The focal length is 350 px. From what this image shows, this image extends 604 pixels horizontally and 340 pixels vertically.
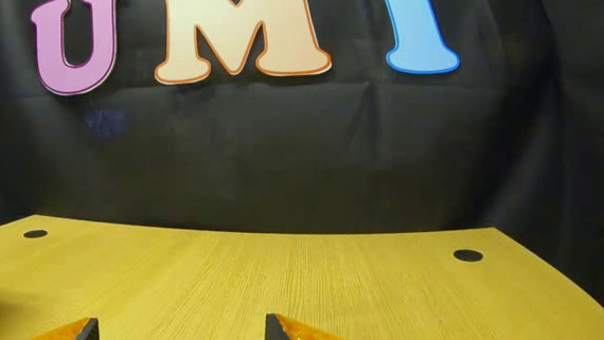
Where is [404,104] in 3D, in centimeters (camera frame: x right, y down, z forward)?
(21.4, -14.4, 64.8)

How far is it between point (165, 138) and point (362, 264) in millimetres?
478

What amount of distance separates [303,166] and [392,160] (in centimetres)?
18.3

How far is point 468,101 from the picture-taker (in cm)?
64.9

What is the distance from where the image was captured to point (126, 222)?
69.4 centimetres

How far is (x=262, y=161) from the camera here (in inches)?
26.15

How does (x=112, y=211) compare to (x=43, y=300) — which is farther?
(x=112, y=211)

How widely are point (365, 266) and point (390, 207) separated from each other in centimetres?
20.2

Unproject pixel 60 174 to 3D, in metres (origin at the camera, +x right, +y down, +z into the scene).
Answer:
(-0.584, 0.011, 0.672)

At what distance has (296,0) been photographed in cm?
62.0

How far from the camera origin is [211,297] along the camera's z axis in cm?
39.7

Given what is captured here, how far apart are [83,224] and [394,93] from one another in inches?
30.46

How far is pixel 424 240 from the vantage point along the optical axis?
632 millimetres

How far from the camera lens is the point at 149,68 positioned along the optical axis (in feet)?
2.078

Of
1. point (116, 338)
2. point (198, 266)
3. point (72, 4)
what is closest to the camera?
point (116, 338)

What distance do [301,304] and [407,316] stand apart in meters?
0.137

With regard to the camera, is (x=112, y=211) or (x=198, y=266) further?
(x=112, y=211)

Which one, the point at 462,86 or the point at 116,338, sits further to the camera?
the point at 462,86

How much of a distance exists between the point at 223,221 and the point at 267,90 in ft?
1.050

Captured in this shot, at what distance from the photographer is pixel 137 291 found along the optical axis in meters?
0.384

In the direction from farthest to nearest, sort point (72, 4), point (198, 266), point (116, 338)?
point (72, 4) → point (198, 266) → point (116, 338)

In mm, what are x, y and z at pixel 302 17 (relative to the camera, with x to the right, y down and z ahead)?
(24, -345, 623)

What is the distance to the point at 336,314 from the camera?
1.215ft
